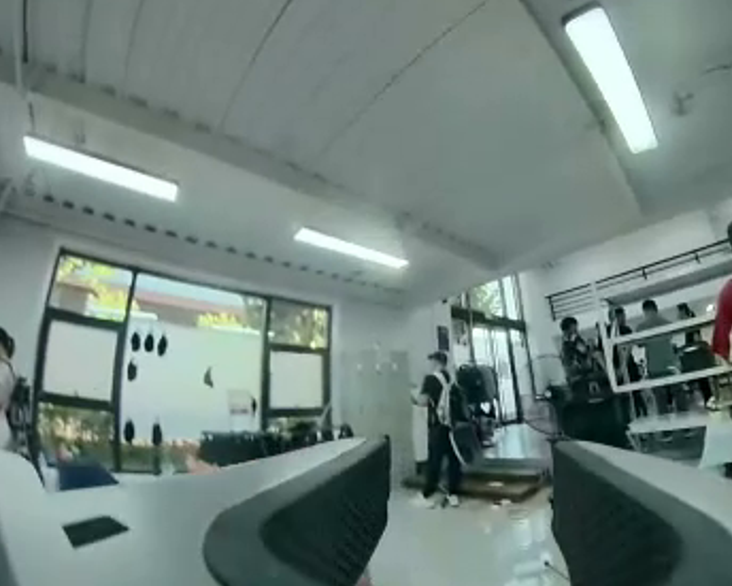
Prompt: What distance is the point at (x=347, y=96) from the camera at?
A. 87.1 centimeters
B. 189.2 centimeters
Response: B. 189.2 centimeters

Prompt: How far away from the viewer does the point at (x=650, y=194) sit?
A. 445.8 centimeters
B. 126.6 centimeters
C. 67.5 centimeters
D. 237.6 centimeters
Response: D. 237.6 centimeters

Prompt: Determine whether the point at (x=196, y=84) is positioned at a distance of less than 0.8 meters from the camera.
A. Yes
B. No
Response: B. No

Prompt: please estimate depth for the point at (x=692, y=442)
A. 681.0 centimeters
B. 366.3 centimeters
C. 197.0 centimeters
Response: C. 197.0 centimeters

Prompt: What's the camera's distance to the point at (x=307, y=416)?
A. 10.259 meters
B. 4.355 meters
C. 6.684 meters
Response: B. 4.355 meters

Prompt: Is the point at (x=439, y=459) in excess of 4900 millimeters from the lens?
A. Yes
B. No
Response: B. No

